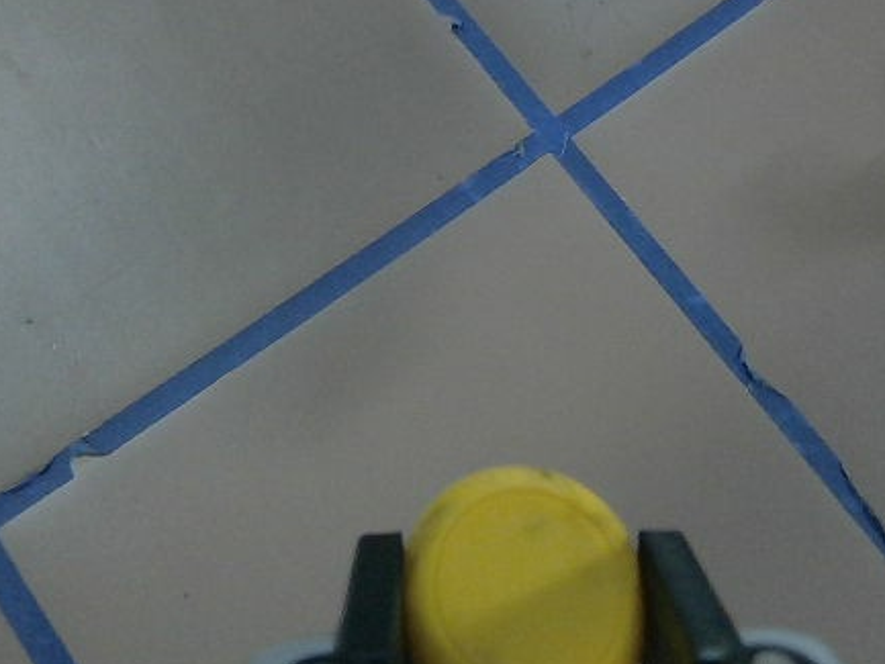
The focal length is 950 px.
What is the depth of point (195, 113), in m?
0.351
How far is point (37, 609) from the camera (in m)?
0.297
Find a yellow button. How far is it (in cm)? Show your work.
Position in the image: (520, 562)
Opposite edges: (407, 602), (640, 602)
Span in the image = 640 - 407 = 233 px
True span ~ 3.6 cm
Depth = focal length * true span / span in the image = 950 * 3.6 / 233 = 14.7 cm
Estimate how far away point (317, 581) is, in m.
0.306
